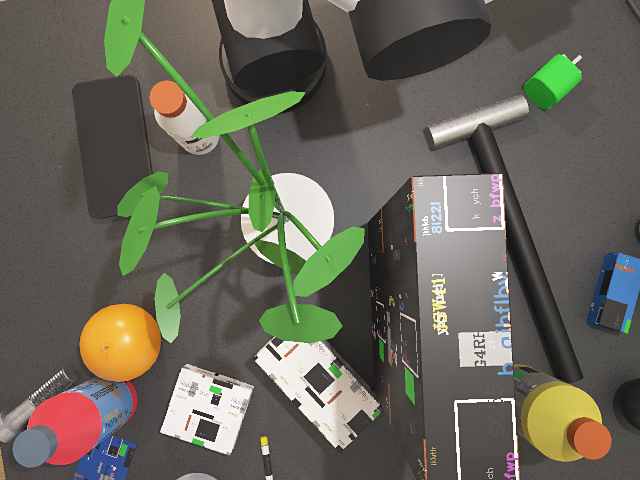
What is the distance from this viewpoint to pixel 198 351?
60.0 centimetres

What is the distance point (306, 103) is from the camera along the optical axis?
0.617 m

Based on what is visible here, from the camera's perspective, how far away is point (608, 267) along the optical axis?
0.591 m

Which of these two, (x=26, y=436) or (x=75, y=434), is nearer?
(x=26, y=436)

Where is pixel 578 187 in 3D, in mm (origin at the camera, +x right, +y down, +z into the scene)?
(292, -59, 612)

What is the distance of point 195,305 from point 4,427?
22.9cm

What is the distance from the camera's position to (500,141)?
2.017ft

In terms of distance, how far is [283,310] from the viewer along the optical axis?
0.300 metres

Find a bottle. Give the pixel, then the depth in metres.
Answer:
(75, 422), 0.469 metres

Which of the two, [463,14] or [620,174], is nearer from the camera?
[463,14]

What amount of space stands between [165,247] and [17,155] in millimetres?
199

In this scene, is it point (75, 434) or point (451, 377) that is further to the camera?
point (75, 434)

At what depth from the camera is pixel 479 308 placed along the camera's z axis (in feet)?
1.027

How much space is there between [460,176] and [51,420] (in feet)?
1.277

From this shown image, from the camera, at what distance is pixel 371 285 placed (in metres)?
0.590

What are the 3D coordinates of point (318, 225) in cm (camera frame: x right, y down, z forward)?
(-0.1, -1.4, 52.7)

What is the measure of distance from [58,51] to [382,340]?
0.487m

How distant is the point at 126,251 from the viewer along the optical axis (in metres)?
0.353
